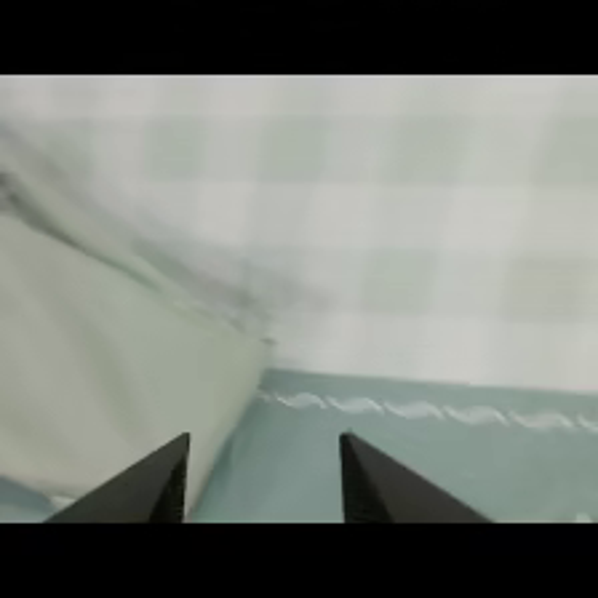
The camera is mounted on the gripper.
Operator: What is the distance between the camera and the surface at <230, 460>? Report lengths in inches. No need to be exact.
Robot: 16 in from the camera.
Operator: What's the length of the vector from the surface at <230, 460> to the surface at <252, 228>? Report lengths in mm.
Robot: It's about 153 mm.
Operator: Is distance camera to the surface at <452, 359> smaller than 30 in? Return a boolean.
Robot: true
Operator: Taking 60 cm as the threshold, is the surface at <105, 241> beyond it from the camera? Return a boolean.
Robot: false
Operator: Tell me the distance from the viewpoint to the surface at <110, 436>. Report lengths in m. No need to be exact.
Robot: The depth is 0.39 m.
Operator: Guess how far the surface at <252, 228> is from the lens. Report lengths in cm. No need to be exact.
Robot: It's roughly 39 cm from the lens.
